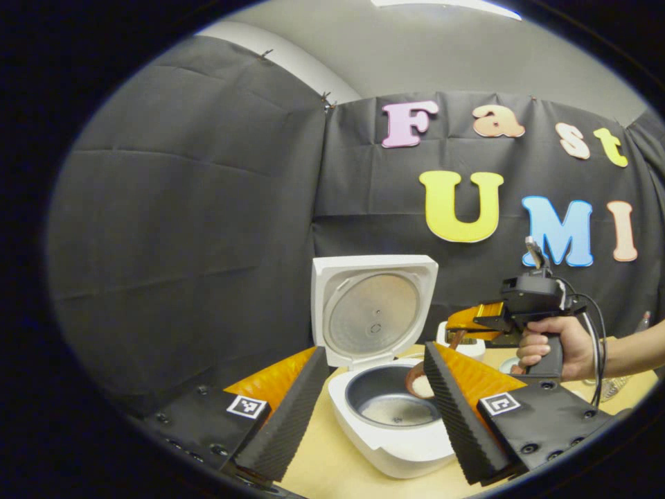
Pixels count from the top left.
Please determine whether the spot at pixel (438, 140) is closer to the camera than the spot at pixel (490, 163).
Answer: No.
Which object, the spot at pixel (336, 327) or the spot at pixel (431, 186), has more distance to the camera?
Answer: The spot at pixel (431, 186).
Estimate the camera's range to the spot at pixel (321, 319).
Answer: Approximately 0.339 m.
